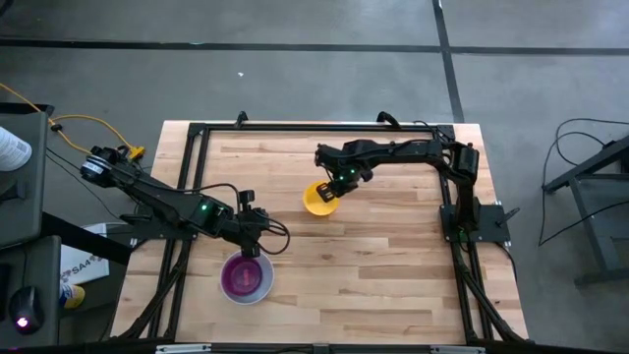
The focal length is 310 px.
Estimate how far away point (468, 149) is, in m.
0.722
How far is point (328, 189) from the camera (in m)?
0.931
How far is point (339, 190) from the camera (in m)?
0.952
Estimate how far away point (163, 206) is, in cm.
87.6
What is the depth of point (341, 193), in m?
0.970
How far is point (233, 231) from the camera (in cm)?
69.0
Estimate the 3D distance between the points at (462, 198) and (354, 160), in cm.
31.0
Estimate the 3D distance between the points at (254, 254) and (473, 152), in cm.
59.0
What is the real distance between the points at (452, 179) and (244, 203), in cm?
52.8
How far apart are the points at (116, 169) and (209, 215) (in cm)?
21.4
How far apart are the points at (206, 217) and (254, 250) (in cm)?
17.7
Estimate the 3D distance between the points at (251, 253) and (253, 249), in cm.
1.2
